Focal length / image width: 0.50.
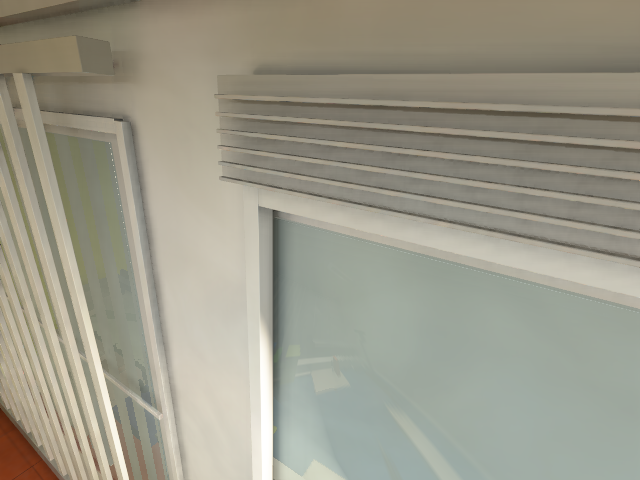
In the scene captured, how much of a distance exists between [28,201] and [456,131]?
1.12 m

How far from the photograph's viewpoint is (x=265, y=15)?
1.678 ft

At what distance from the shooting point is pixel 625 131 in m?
0.29

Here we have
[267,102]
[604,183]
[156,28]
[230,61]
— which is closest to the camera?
[604,183]

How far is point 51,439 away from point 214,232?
6.096 feet

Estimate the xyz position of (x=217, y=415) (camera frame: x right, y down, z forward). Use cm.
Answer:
(-30.1, 51.5, 96.0)

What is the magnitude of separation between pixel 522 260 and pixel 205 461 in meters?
1.19

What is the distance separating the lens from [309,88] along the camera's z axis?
0.43m

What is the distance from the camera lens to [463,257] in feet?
1.50

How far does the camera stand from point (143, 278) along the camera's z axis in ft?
2.97

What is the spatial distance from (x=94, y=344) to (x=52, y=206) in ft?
1.43

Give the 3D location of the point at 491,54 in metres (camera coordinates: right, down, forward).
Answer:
(0.198, -0.214, 0.377)

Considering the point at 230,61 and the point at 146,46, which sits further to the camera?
the point at 146,46

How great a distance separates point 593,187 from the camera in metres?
0.31

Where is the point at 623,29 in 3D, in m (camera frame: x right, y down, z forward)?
(0.294, -0.204, 0.317)

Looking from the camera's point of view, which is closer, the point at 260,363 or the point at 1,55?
the point at 260,363

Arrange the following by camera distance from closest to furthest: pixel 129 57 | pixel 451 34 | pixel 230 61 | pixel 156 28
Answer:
1. pixel 451 34
2. pixel 230 61
3. pixel 156 28
4. pixel 129 57

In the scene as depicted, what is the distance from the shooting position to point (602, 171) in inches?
10.83

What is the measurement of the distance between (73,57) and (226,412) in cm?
90.9

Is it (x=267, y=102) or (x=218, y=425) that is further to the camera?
(x=218, y=425)

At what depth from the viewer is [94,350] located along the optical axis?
3.286 ft

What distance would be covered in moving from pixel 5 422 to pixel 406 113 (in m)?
4.17

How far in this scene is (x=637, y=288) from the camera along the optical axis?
32.2cm
